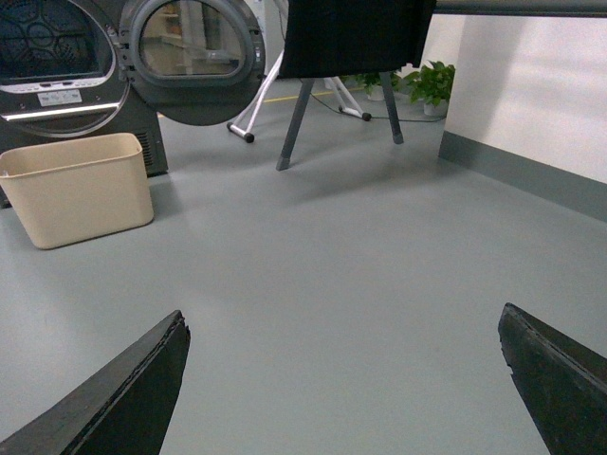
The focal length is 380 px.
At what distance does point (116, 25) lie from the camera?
46.08 inches

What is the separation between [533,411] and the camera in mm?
86

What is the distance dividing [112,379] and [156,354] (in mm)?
10

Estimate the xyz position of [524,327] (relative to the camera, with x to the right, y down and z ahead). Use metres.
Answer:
(0.052, 0.023, 0.089)

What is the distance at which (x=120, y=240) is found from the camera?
1122 mm

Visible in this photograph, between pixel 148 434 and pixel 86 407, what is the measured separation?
1.9cm

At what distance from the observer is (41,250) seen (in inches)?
42.44

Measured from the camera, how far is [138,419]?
76 mm

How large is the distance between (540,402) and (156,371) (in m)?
0.086

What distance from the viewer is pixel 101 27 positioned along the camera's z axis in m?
1.156

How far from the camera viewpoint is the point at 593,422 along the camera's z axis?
7.1 cm

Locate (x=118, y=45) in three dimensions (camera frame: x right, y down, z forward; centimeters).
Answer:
(-58.8, -58.9, 118.2)

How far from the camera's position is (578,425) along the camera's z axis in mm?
75

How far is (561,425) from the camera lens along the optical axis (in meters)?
0.079

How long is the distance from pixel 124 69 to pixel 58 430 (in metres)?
1.374

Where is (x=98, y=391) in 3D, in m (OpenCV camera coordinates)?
(-0.039, 0.030, 0.070)
